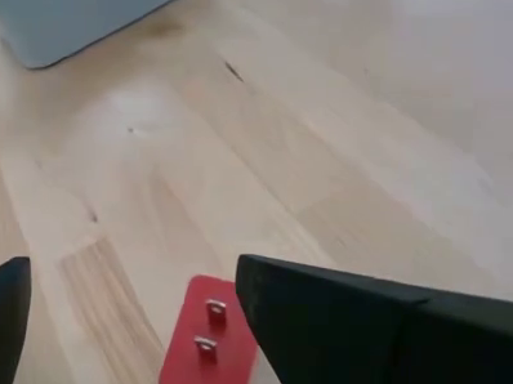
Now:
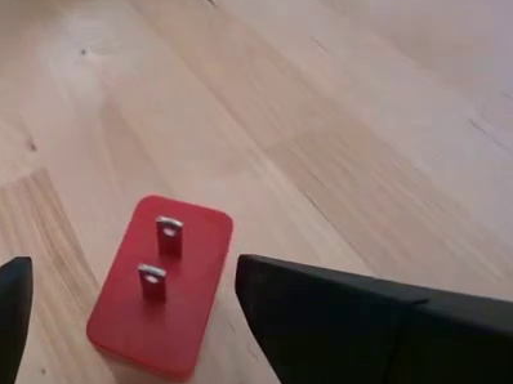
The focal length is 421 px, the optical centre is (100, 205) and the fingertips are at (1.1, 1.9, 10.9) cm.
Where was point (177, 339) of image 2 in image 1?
out of view
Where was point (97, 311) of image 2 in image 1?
[164, 368]
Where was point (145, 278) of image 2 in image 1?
[200, 346]
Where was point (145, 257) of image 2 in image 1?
[199, 327]
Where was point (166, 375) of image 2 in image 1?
out of view
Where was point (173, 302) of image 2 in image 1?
[223, 363]
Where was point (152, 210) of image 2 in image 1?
[202, 288]
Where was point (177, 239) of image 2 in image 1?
[222, 314]
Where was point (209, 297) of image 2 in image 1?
[249, 356]
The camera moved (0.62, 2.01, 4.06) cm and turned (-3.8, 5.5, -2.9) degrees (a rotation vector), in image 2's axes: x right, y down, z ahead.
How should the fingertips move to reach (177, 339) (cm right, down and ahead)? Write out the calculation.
Same point in image 1: out of view, so can't triangulate
Estimated depth ≈ 9.9 cm
Right of the camera = (x - centre x) × depth / focal length = (177 - 100) × 9.9 / 421 = 1.8 cm
Down from the camera = (y - centre y) × depth / focal length = (339 - 205) × 9.9 / 421 = 3.2 cm
Offset = (right, down, depth) - fingertips = (1.8, 3.2, 9.9) - (1.1, 1.9, 10.9) = (0.7, 1.3, -1.0) cm
Would the fingertips close on that exact spot? yes
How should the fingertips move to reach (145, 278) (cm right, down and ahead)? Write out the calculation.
Same point in image 1: (200, 346)
Lens distortion: small
With the camera's turn undone = (200, 346) rotated by (3.8, -5.5, 2.9) degrees = (150, 317)
Parallax in y = 317 - 278 = 39 px
Pixels from centre = 317 - 205 = 112 px
Depth = (focal length × move down - pixels from centre × move ahead) / parallax = (421 × 2.01 - 112 × 4.06) / 39 = (846.21 - 454.72) / 39 = 391.49 / 39 = 10.0 cm
Right of the camera = (x - centre x) × depth / focal length = (145 - 100) × 10.0 / 421 = 1.1 cm
Down from the camera = (y - centre y) × depth / focal length = (278 - 205) × 10.0 / 421 = 1.7 cm
Offset = (right, down, depth) - fingertips = (1.1, 1.7, 10.0) - (1.1, 1.9, 10.9) = (0.0, -0.2, -0.9) cm
Would the fingertips close on that exact spot? yes
